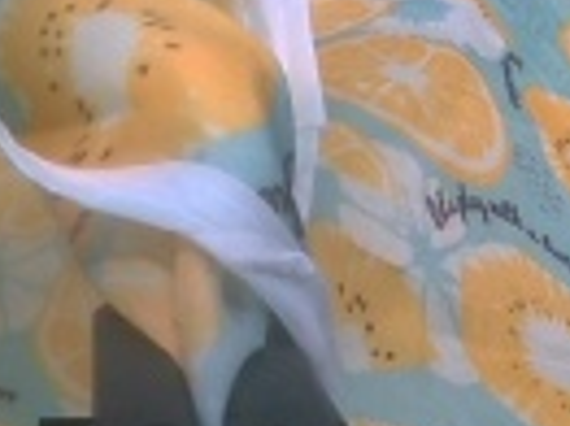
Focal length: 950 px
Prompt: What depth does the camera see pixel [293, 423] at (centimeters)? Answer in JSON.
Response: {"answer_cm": 8.4}

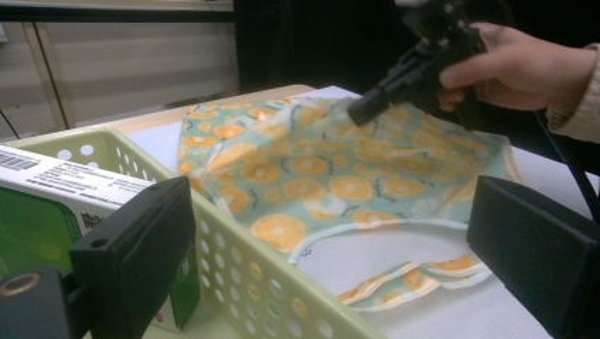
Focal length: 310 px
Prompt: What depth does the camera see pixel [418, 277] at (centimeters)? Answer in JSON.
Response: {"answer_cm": 24.8}

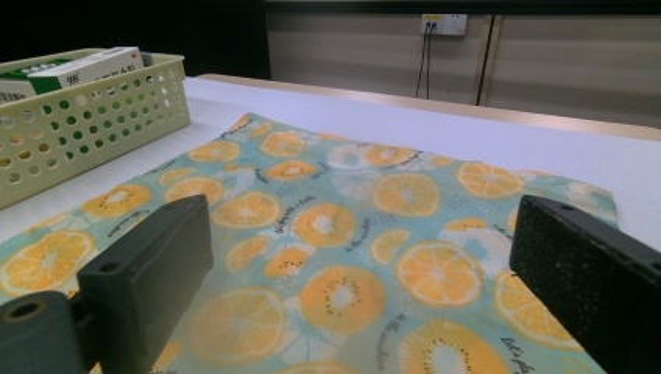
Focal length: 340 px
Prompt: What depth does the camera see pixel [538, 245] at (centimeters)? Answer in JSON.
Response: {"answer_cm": 7.8}

